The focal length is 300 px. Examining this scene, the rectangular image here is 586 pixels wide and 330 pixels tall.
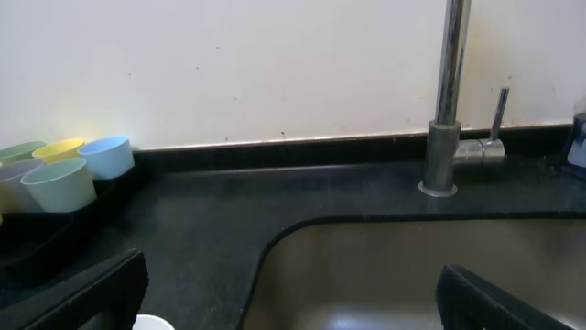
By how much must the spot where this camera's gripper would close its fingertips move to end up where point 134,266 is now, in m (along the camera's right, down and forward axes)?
(-0.048, -0.001, -0.009)

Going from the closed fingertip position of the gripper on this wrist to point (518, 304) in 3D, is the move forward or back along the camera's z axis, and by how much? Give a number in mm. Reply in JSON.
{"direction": "back", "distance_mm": 31}

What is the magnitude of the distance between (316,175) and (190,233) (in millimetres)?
204

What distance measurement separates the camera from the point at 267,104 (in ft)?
1.59

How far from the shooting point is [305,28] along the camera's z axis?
1.411 ft

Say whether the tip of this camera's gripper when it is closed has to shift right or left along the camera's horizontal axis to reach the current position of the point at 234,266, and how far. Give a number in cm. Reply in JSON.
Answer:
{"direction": "left", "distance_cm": 6.2}

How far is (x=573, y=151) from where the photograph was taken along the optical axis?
405 mm

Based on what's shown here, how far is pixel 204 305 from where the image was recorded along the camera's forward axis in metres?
0.28

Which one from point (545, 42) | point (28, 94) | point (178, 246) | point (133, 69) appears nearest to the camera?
point (178, 246)

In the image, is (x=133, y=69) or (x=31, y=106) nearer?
(x=133, y=69)

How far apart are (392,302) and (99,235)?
16.30 inches

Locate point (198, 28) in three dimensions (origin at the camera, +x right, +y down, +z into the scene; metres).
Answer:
(-0.140, -0.208, 0.446)

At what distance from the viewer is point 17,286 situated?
334 mm

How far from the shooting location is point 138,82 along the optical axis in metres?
0.49

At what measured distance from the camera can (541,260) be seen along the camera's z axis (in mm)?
363

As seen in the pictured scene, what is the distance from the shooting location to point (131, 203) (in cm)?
47.3

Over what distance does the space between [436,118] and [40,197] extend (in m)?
0.51

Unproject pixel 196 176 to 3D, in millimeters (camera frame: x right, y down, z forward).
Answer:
(-166, 15, 523)

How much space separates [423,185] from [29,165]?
1.885ft

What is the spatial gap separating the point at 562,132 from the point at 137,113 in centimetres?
67.1

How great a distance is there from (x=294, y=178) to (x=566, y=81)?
41.4 cm

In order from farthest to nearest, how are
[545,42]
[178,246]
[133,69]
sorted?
[133,69], [545,42], [178,246]

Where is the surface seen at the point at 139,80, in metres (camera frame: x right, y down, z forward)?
(-0.251, -0.145, 0.492)

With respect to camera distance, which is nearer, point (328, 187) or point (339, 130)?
point (328, 187)

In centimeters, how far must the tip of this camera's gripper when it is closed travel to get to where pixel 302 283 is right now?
31.0

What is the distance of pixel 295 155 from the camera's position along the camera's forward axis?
1.642 feet

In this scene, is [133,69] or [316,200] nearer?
[316,200]
